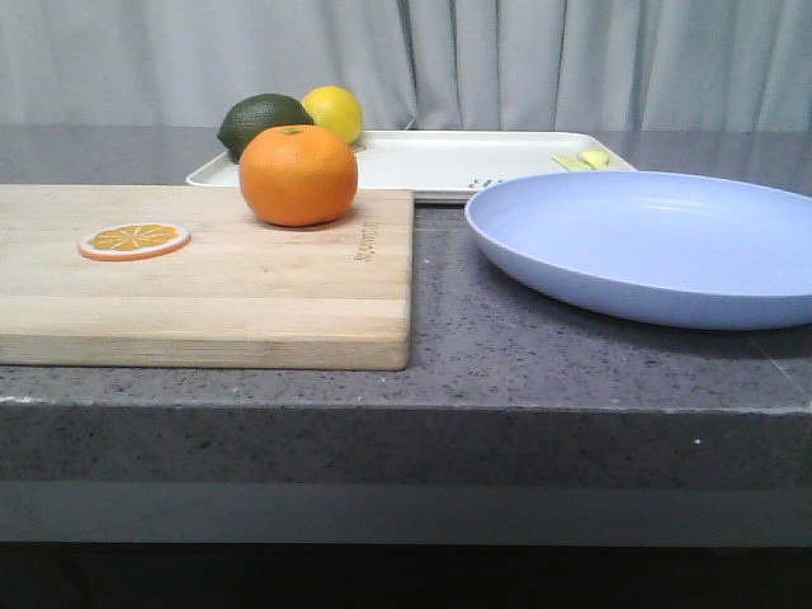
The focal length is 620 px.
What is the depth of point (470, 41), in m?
0.780
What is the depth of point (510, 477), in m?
0.255
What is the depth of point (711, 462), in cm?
25.0
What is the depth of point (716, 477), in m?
0.252
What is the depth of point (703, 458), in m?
0.249
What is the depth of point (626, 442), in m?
0.247
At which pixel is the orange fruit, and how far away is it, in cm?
(292, 175), 36.2 cm
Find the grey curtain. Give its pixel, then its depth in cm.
(409, 65), 79.8 cm
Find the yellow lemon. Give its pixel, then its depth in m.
(331, 108), 0.639 m
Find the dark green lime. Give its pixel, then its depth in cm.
(251, 116), 58.4 cm
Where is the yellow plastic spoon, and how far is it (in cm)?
(595, 159), 60.2 cm
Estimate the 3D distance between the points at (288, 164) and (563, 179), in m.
0.206
